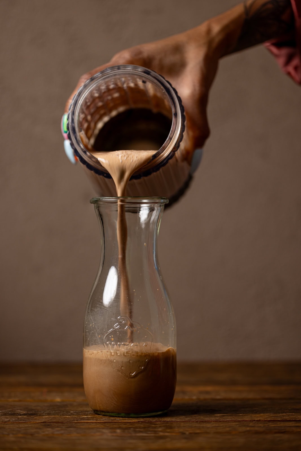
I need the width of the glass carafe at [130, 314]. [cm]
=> Somewhere near 7.0cm.
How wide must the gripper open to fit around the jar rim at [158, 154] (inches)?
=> 3.9in, roughly.
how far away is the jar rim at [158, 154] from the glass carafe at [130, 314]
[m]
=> Somewhere around 0.141m.
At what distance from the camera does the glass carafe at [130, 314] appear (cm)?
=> The camera is 60.5cm from the glass carafe at [130, 314].
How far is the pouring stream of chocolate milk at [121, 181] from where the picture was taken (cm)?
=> Roughly 64.7cm from the viewpoint.
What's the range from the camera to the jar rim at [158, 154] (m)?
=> The camera is 0.648m from the jar rim at [158, 154].
